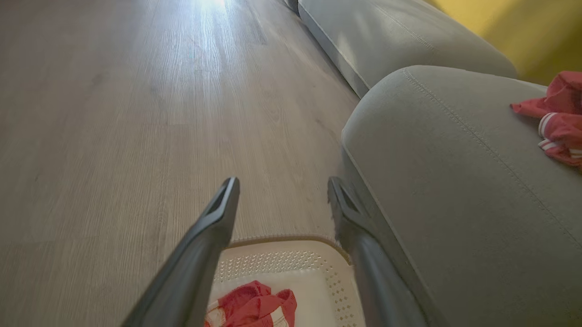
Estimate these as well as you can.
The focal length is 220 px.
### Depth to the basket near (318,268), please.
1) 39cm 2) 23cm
1)

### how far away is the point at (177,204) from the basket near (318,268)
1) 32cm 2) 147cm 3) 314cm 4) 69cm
1)

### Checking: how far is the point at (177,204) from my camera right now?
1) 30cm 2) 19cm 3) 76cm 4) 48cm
4)

